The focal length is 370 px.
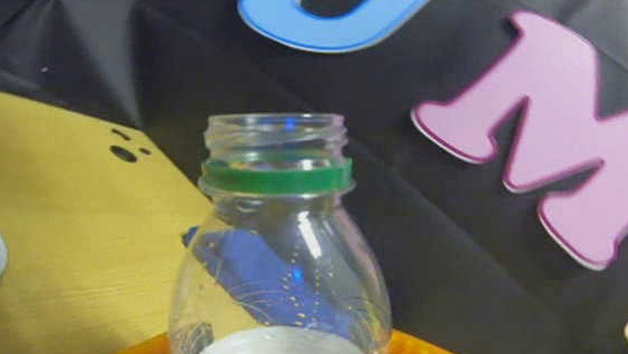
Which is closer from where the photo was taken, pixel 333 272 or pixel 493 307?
pixel 333 272

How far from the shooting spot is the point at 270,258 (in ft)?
0.273

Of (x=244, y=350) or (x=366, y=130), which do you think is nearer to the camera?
(x=244, y=350)

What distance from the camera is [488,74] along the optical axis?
46.5 cm

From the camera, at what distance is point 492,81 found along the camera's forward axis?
1.518ft

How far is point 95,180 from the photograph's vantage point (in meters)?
0.408

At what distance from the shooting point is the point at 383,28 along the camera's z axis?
50.4 cm

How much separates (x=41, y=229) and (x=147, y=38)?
1.960 feet

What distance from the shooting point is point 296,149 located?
8.4 cm

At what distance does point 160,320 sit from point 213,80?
1.635ft

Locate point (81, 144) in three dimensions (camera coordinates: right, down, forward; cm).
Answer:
(-35.8, -6.4, 46.4)

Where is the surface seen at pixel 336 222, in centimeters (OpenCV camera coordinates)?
(0.6, 1.3, 9.2)

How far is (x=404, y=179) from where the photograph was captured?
506 millimetres

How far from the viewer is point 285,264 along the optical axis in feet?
0.273

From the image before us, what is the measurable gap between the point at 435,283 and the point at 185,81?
608 millimetres

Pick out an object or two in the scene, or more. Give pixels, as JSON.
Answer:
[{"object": "uncapped water bottle", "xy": [278, 289]}]

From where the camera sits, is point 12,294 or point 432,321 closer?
point 12,294

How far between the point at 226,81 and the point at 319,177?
0.587 meters
